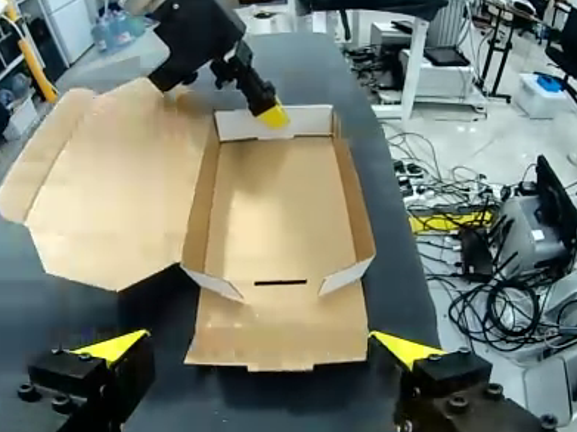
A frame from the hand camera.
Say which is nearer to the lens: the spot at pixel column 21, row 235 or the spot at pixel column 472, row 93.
spot at pixel column 21, row 235

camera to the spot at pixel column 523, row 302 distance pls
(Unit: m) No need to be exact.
0.84

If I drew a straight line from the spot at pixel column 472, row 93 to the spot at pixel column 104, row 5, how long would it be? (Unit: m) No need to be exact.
4.59

